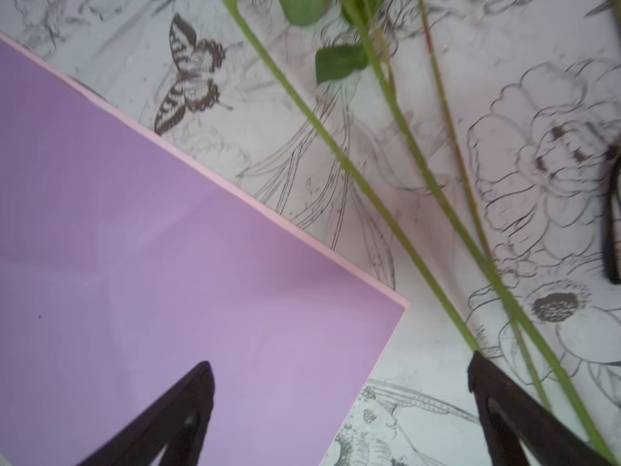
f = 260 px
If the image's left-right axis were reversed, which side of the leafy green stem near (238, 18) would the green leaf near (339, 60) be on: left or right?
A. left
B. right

A

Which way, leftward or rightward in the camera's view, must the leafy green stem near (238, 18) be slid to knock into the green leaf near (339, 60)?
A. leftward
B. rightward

B

